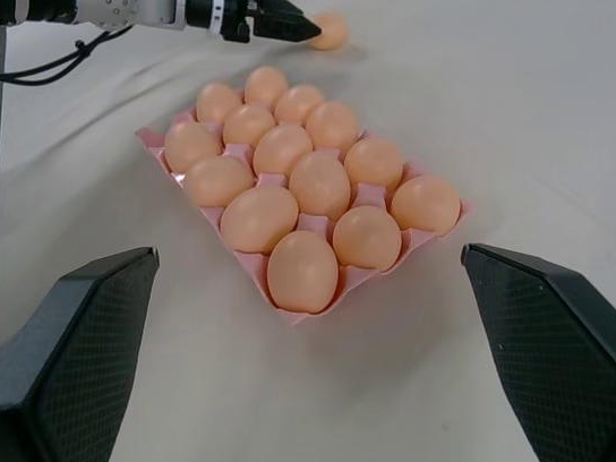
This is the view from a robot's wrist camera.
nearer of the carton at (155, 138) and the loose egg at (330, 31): the carton
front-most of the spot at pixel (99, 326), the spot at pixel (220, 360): the spot at pixel (99, 326)
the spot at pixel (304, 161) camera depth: 0.29m
